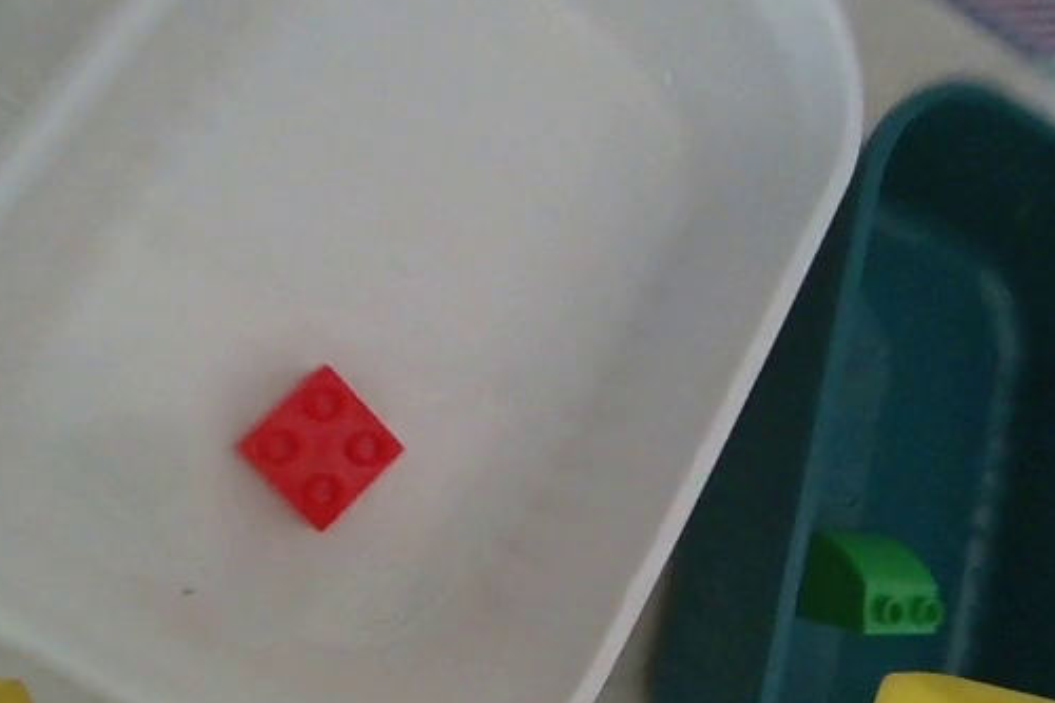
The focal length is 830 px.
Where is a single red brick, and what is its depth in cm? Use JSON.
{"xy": [319, 446], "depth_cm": 21.9}
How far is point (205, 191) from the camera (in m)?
0.224
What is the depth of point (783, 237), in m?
0.224
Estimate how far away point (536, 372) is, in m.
0.258
